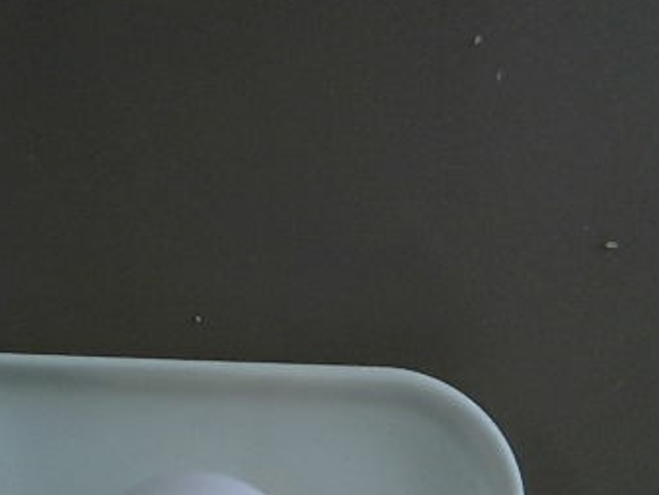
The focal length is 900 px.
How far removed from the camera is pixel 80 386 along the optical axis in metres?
0.246

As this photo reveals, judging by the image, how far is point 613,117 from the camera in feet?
0.752

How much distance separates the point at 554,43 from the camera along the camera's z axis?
0.230 metres

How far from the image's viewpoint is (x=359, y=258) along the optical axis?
23.8 cm

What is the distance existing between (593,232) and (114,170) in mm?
126

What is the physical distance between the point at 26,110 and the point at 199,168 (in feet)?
0.171

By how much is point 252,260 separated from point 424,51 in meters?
0.070

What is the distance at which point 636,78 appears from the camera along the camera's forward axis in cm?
22.8

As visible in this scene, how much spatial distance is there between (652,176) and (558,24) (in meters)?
0.044

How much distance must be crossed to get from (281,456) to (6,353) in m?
0.083

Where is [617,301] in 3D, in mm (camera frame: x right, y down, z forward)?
(72, 14, 231)

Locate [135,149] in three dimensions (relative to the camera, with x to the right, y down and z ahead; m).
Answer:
(-0.053, -0.027, 0.243)

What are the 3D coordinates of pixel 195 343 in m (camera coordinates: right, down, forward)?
(-0.037, 0.026, 0.244)

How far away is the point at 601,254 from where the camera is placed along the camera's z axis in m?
0.231

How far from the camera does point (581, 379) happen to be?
0.764ft

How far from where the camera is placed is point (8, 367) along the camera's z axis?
0.248 meters

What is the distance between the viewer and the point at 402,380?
0.233 meters

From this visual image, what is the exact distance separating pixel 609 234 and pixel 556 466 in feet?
0.199
